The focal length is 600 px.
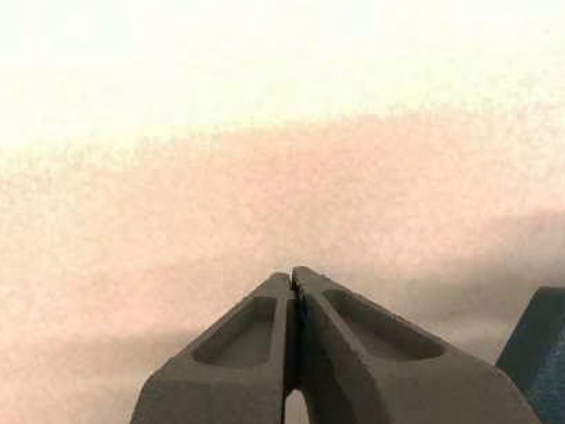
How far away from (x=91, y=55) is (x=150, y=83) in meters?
0.024

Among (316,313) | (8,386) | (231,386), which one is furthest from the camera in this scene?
(8,386)

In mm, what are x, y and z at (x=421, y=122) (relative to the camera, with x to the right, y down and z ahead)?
(48, -31, 206)

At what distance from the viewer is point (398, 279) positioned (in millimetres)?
201

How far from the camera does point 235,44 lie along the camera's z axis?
20.9 centimetres

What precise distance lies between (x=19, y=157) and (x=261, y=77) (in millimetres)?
89

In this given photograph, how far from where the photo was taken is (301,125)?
0.676 feet

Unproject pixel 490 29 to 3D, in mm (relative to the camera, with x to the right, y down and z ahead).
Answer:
(73, -64, 210)

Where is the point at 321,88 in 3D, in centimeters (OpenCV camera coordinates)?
(1.3, -4.3, 20.7)

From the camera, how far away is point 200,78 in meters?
0.207

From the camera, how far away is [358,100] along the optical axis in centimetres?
20.7

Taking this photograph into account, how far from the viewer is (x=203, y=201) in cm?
20.3

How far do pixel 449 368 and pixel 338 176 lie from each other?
122 millimetres

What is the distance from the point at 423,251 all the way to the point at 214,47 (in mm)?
101

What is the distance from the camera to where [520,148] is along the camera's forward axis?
0.206 meters

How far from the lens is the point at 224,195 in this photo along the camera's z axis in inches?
8.00

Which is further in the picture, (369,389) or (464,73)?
(464,73)

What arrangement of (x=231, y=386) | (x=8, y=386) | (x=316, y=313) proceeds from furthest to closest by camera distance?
(x=8, y=386)
(x=316, y=313)
(x=231, y=386)

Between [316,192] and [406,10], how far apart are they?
73 millimetres

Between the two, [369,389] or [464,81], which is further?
[464,81]

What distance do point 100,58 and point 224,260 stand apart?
0.277 ft

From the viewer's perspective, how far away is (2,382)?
0.644ft

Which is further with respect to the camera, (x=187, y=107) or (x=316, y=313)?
(x=187, y=107)
